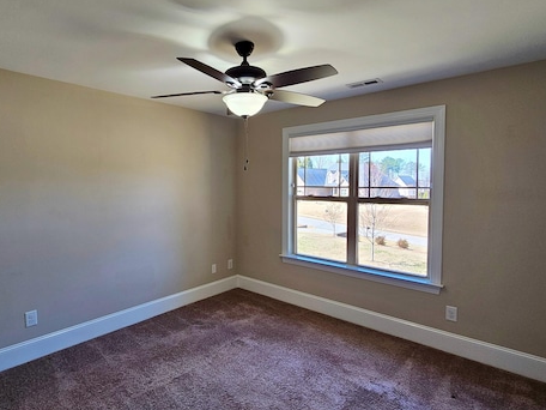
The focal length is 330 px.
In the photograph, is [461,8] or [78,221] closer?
[461,8]

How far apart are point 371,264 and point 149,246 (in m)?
2.48

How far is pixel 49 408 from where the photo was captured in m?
2.14

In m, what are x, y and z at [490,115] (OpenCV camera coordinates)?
(1.77, -0.75, 2.89)

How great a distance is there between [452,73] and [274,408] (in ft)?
9.85

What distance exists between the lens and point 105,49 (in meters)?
2.15

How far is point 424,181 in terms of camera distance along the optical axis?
10.9ft

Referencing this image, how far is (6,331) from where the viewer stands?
8.37 feet

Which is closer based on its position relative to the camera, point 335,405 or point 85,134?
point 335,405

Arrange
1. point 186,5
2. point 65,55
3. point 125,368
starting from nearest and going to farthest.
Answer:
point 186,5
point 65,55
point 125,368

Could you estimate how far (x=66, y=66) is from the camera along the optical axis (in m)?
2.43

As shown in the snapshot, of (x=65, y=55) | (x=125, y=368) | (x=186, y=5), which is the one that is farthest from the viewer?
(x=125, y=368)

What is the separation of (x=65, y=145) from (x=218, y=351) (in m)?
2.37

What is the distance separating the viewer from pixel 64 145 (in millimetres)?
2836

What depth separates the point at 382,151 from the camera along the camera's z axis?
11.5 feet

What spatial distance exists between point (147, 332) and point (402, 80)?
3486 mm

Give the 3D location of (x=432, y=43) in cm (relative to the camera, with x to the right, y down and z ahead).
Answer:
(106, -109, 229)

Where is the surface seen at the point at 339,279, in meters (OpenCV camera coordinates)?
(0.72, 0.84, 3.84)

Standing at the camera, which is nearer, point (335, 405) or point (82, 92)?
point (335, 405)

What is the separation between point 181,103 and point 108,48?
1.58 m

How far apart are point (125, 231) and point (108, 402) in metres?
1.65

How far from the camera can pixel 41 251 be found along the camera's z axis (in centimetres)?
274

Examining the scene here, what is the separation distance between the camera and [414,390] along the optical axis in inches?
102
